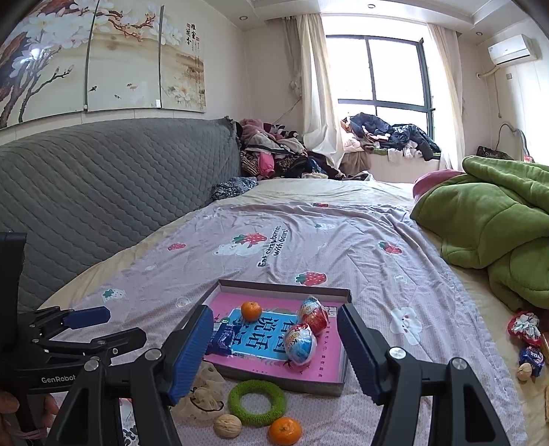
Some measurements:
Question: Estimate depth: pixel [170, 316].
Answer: 424 millimeters

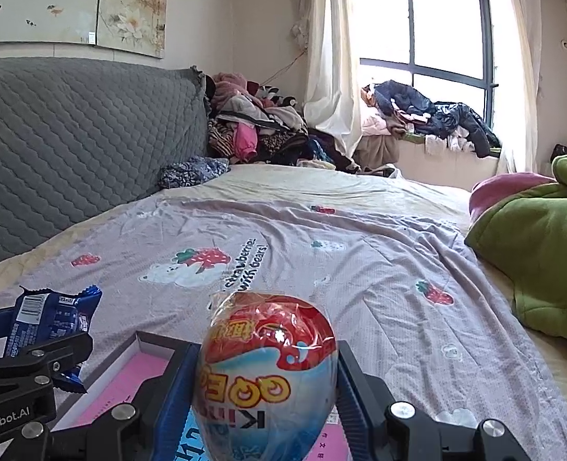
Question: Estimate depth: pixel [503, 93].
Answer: 2441 millimeters

